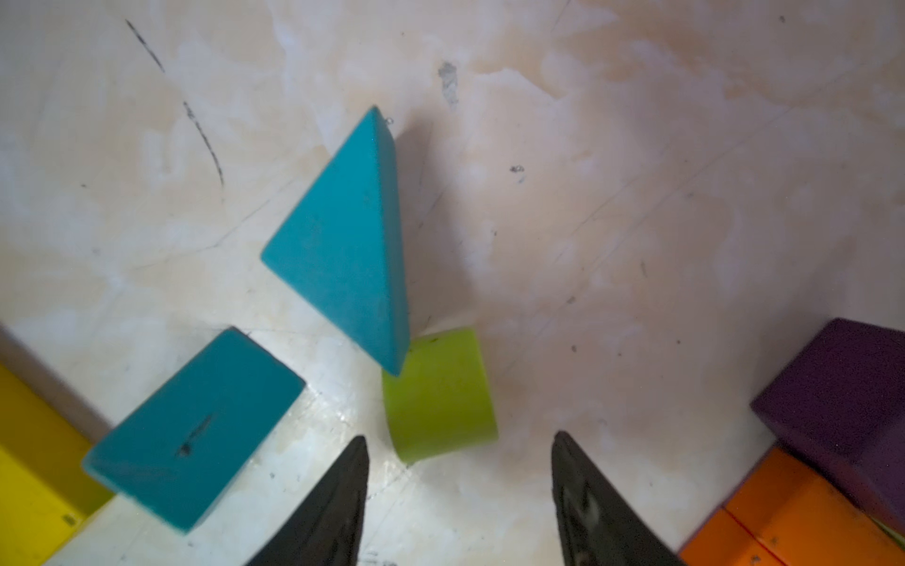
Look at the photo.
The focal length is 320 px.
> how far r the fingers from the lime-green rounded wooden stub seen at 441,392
2.2 cm
